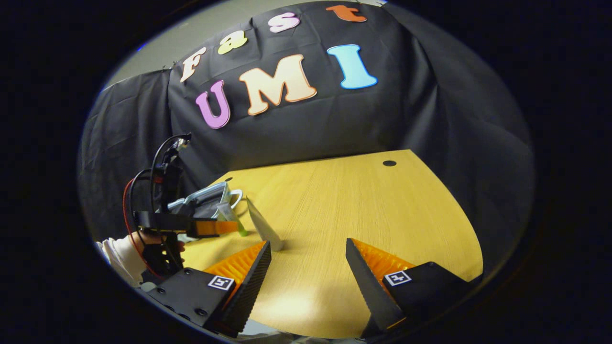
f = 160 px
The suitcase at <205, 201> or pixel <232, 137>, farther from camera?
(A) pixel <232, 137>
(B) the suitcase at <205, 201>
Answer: (A)
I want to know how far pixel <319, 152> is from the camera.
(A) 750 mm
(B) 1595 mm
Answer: (A)
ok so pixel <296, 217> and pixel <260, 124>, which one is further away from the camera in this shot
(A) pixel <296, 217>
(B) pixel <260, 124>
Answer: (B)
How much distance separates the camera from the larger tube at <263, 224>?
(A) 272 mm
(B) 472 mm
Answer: (A)
